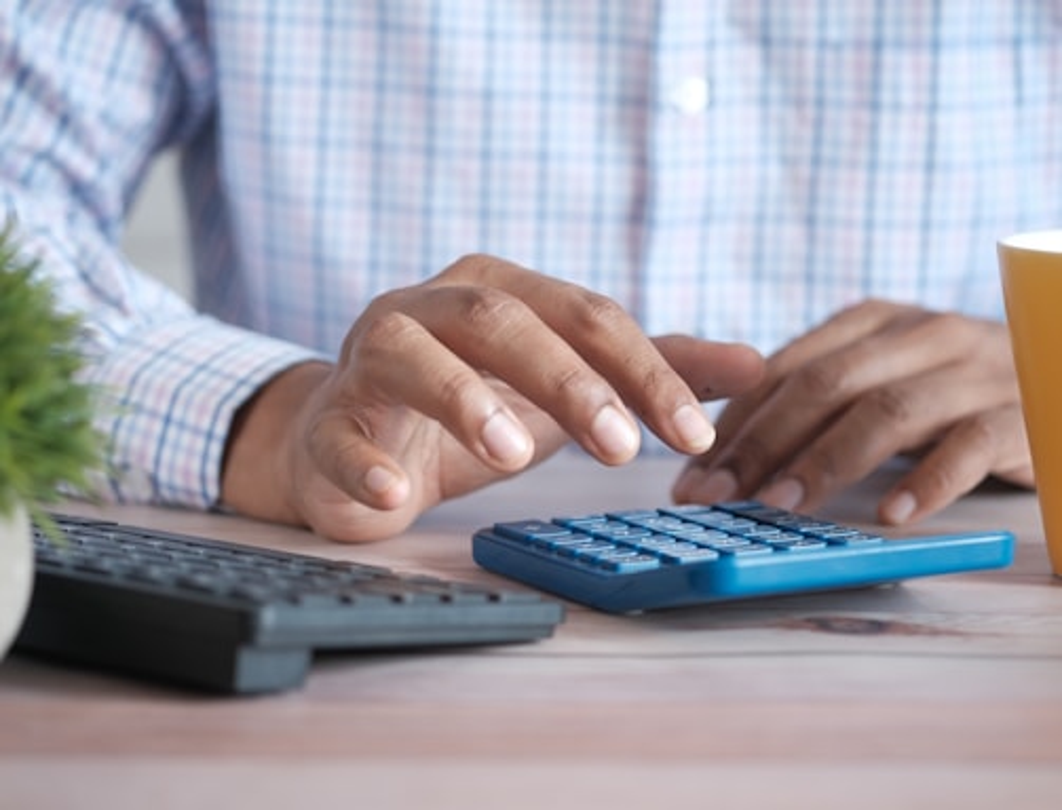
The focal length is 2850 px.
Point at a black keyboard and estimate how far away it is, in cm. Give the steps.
Pixel: (243, 608)
Edges: (32, 595), (560, 621)
Size in the image = sqrt((560 - 32)^2 + (621 - 595)^2) = 529 px
Real size: about 12.6 cm
Depth = focal length * real size / size in the image = 2850 * 12.6 / 529 = 67.9 cm
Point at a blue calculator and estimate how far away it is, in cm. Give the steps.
Pixel: (714, 555)
Edges: (473, 555), (1010, 555)
Size in the image = 1010 - 473 = 537 px
Real size: about 14.4 cm
Depth = focal length * real size / size in the image = 2850 * 14.4 / 537 = 76.4 cm
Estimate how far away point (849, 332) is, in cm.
101.4
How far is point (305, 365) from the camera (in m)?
1.015
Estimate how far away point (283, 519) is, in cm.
92.2
